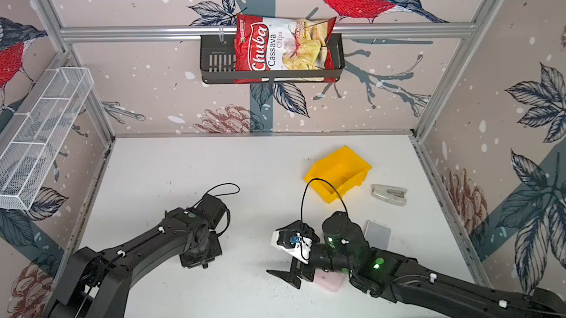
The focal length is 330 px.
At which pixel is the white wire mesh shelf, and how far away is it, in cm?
(15, 182), 70.9 cm
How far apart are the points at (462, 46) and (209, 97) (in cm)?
80.8
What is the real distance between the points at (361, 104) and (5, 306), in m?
1.202
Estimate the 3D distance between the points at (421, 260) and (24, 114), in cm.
108.9
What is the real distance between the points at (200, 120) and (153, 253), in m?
0.764
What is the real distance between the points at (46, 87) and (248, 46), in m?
0.544
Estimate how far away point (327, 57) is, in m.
0.900
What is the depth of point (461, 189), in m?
1.044
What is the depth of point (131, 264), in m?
0.482
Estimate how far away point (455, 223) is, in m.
1.046
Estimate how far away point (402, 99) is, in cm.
116.7
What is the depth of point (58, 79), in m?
0.906
